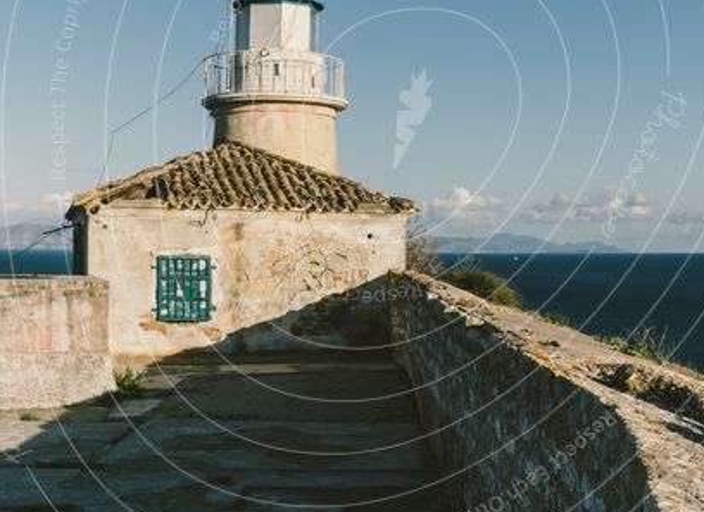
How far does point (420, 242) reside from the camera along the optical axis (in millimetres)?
27390

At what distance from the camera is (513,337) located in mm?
7024

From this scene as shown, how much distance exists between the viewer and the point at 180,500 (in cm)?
864

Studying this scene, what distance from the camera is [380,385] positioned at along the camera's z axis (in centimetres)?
1419

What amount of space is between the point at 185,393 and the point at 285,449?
375 cm

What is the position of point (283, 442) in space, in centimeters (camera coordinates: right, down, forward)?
(-81, 224, 1089)

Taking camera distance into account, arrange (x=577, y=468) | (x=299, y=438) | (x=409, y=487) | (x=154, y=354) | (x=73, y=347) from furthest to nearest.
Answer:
(x=154, y=354), (x=73, y=347), (x=299, y=438), (x=409, y=487), (x=577, y=468)

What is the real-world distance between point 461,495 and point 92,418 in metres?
6.51

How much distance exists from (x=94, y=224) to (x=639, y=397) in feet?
44.3

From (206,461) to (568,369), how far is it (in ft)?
18.3

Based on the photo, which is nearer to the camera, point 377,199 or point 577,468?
point 577,468

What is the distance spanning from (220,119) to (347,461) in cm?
1490

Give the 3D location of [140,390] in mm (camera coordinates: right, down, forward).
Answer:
(-3309, 2086, 14225)

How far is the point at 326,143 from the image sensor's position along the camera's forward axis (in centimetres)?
2325

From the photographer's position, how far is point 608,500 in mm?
3897

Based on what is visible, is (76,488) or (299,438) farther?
(299,438)

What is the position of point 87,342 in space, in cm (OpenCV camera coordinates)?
(-399, 127, 1366)

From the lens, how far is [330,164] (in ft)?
77.0

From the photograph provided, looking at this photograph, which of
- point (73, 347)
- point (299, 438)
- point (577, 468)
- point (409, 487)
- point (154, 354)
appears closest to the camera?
point (577, 468)

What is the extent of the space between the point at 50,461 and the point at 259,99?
14.0 m

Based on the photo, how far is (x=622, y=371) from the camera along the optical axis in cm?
584

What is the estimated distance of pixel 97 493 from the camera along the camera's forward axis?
29.1 ft

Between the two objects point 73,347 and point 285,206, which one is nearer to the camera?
point 73,347
